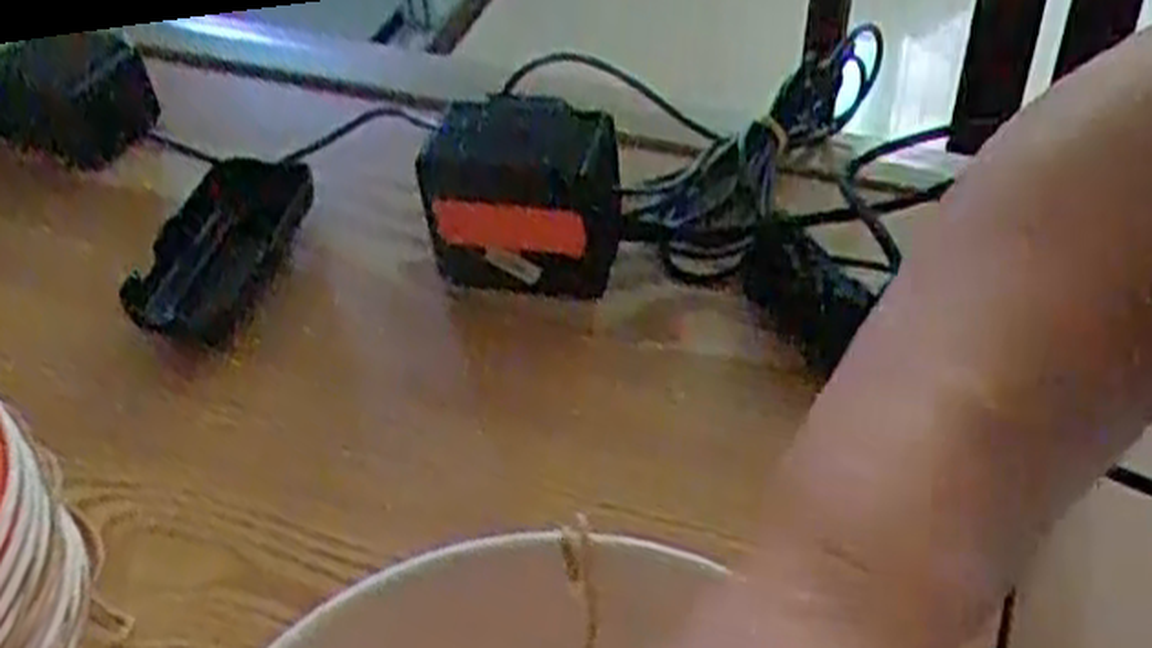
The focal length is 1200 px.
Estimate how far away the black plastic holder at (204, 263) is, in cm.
56.3
